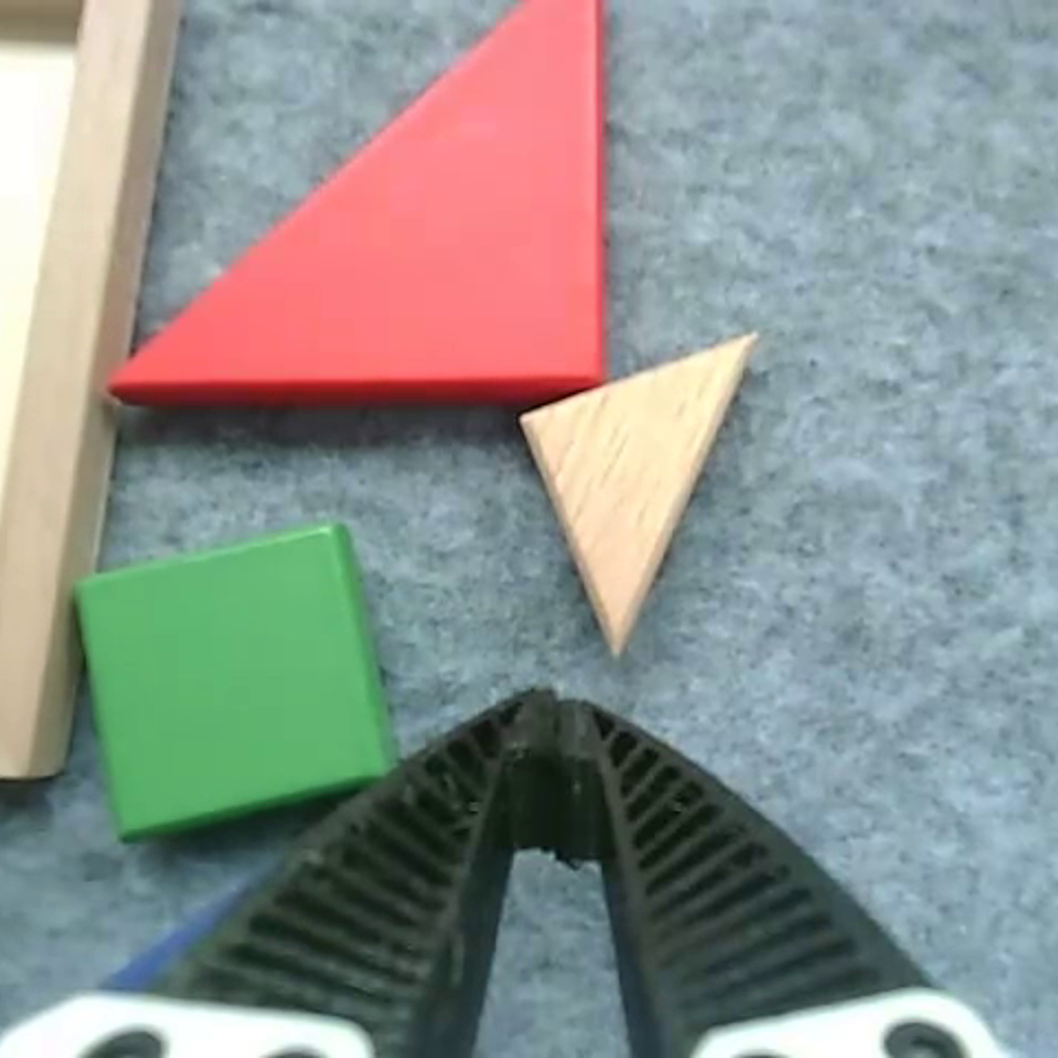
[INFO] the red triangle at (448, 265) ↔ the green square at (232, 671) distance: 0.061 meters
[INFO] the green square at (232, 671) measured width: 0.036 meters
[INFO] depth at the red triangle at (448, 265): 0.137 meters
